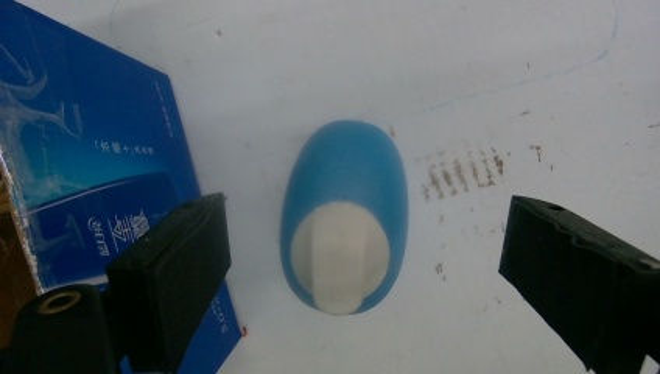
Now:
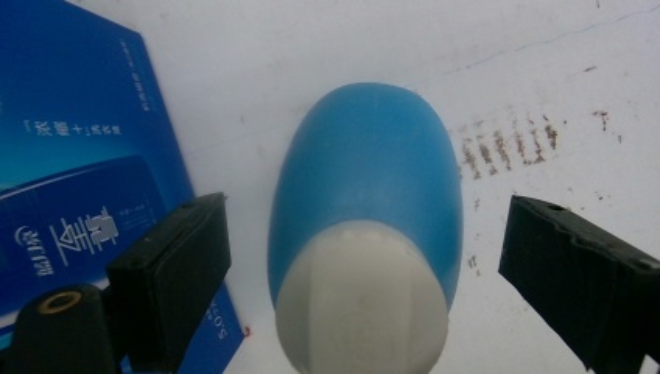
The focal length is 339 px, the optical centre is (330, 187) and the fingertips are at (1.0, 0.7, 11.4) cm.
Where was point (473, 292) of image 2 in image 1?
[440, 294]
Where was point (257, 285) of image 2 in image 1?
[255, 289]
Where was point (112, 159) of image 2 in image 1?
[147, 174]
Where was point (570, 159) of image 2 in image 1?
[514, 183]
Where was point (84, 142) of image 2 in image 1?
[129, 159]
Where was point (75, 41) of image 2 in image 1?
[125, 81]
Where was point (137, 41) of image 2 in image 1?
[166, 81]
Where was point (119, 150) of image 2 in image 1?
[152, 167]
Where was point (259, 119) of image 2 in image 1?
[262, 146]
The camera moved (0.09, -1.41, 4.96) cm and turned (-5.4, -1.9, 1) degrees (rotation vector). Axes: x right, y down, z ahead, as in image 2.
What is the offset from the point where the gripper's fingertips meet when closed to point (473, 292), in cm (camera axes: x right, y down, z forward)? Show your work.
Same point in image 1: (440, 294)
Lens distortion: small
Without the rotation = (440, 294) rotated by (5.4, 1.9, -1) degrees = (451, 259)
Parallax in y = 259 - 292 = -33 px
Pixels from centre = 259 - 187 = 72 px
Depth = (focal length × move down - pixels from centre × move ahead) / parallax = (339 × (-1.41) - 72 × 4.96) / (-33) = (-477.99 - 357.12) / (-33) = -835.11 / (-33) = 25.3 cm
Right of the camera = (x - centre x) × depth / focal length = (473 - 330) × 25.3 / 339 = 10.7 cm
Down from the camera = (y - centre y) × depth / focal length = (292 - 187) × 25.3 / 339 = 7.8 cm
Offset = (right, down, depth) - fingertips = (10.7, 7.8, 25.3) - (1.0, 0.7, 11.4) = (9.7, 7.1, 13.9) cm
Would closing now pinch that exact spot? no
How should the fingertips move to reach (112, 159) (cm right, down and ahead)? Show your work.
Same point in image 1: (147, 174)
Lens distortion: small
Without the rotation = (147, 174) rotated by (5.4, 1.9, -1) degrees = (159, 145)
Parallax in x = 159 - 112 = 47 px
Pixels from centre = 159 - 330 = -171 px
Depth = (focal length × move right - pixels from centre × move ahead) / parallax = (339 × 0.09 - (-171) × 4.96) / 47 = (30.51 - (-848.16)) / 47 = 878.67 / 47 = 18.7 cm
Right of the camera = (x - centre x) × depth / focal length = (112 - 330) × 18.7 / 339 = -12.0 cm
Down from the camera = (y - centre y) × depth / focal length = (159 - 187) × 18.7 / 339 = -1.5 cm
Offset = (right, down, depth) - fingertips = (-12.0, -1.5, 18.7) - (1.0, 0.7, 11.4) = (-13.0, -2.2, 7.3) cm
Would closing now pinch that exact spot? no
